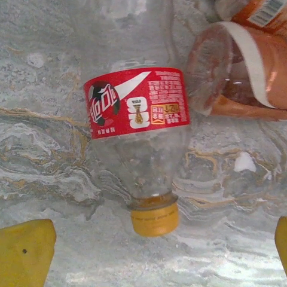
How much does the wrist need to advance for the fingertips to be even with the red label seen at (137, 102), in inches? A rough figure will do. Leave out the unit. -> 2
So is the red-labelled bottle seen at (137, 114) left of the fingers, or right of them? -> left
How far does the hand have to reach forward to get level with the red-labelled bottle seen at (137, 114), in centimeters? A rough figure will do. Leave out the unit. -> 4
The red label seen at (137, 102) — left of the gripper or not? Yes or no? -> Yes.
